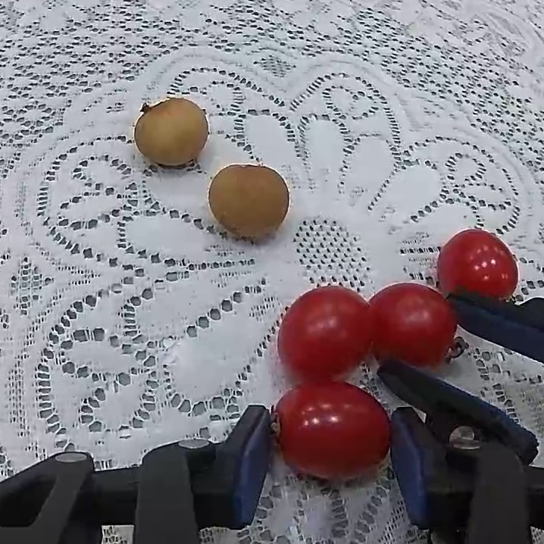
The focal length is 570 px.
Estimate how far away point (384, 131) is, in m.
0.260
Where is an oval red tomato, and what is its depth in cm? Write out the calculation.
Location: (474, 262)
Edge pixels: (438, 259), (516, 267)
Span in the image = sqrt((516 - 438)**2 + (267 - 259)**2) = 78 px
Physical span ~ 2.9 cm
Distance from the camera = focal length * physical span / span in the image = 570 * 2.9 / 78 = 21.2 cm
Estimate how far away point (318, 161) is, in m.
0.237
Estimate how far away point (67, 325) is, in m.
0.165
